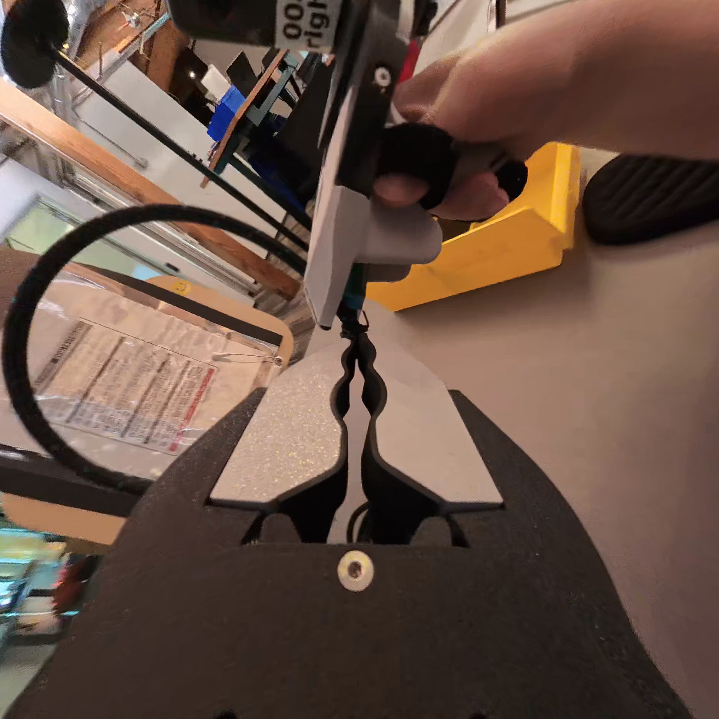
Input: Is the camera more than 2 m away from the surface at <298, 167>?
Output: Yes
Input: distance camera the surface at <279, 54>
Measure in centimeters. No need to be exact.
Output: The camera is 222 cm from the surface at <279, 54>.
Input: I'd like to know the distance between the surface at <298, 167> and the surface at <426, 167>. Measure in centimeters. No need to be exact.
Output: It's about 322 cm.
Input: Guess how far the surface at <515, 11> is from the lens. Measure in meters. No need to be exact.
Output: 0.66 m.
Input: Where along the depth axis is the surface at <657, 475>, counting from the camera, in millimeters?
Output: Looks like 214 mm.
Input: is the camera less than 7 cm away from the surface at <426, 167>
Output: No
